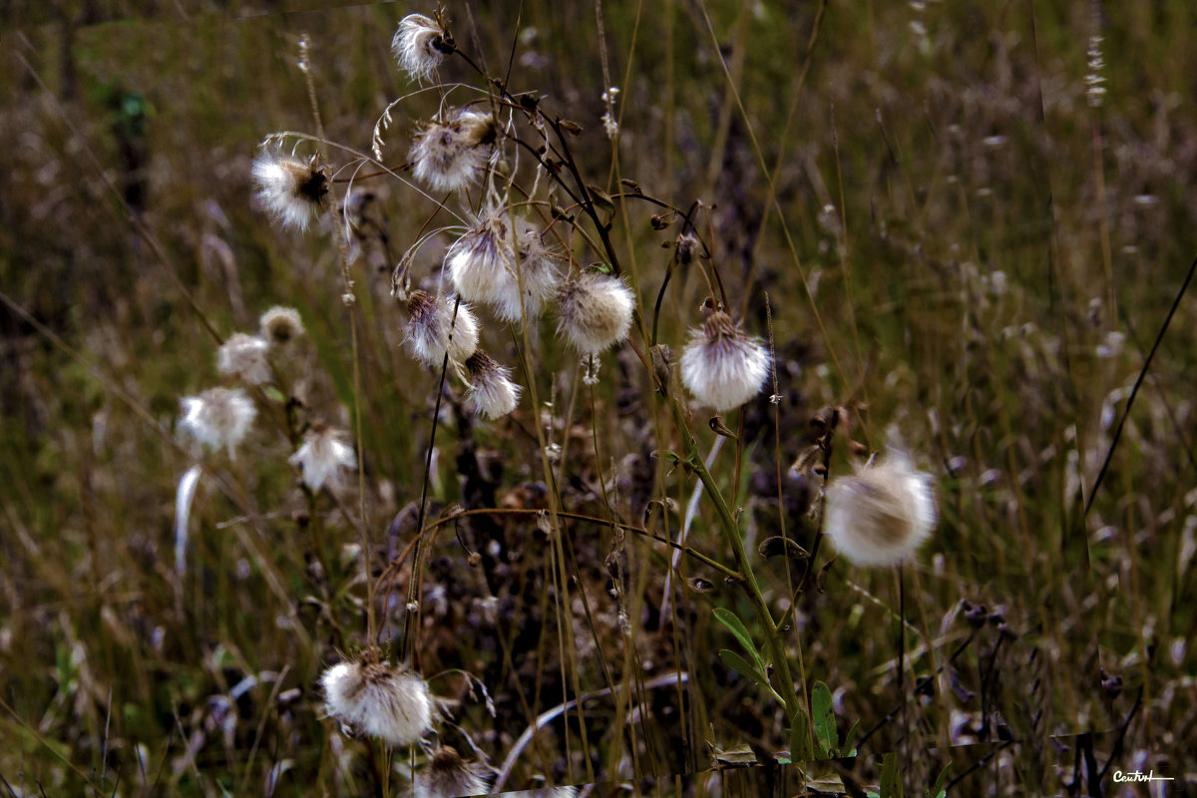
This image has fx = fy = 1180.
Prompt: How far is the narrow green leaf at (824,720) from where the picture was taken? (Unit: mm) Just the number.
Response: 323

Prompt: What depth would a depth sensor at the camera report for the dandelion-like seed puff at (880,512)? (Unit: mm) Just the number.
Response: 273

Prompt: Estimate the camera's range to the point at (830,616). (Unit: mm) Just the number.
Response: 418

Prompt: I want to know how far the dandelion-like seed puff at (880,512) is from the narrow green leaf at (824,720). (Unit: mm) Just the number.
Response: 80

Prompt: Along the viewing direction, how far away is the point at (530,596)? (Unit: mm) Just the number.
Response: 386

